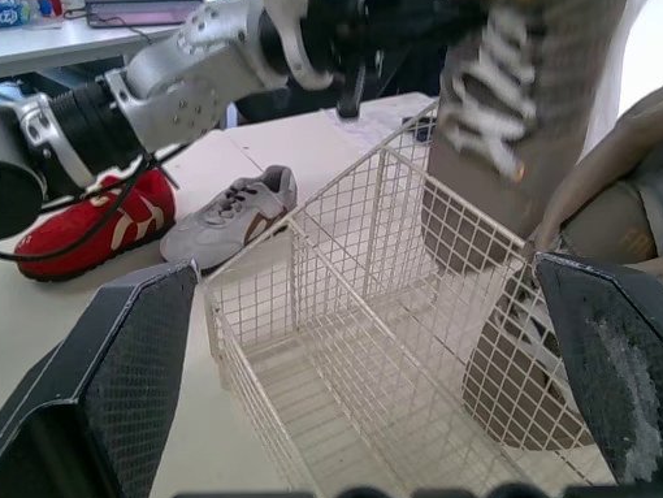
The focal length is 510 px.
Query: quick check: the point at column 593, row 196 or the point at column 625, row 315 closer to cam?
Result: The point at column 625, row 315
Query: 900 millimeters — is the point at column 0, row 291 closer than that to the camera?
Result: Yes
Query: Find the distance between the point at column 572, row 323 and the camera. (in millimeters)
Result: 88 millimeters
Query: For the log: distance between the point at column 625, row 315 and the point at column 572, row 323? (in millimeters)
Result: 16 millimeters
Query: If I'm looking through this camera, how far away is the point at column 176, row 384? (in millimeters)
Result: 89 millimeters
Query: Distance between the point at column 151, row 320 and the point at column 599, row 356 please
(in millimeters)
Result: 71 millimeters
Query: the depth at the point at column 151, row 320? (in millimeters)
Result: 79 millimeters
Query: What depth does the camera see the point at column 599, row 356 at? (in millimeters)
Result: 79 millimeters
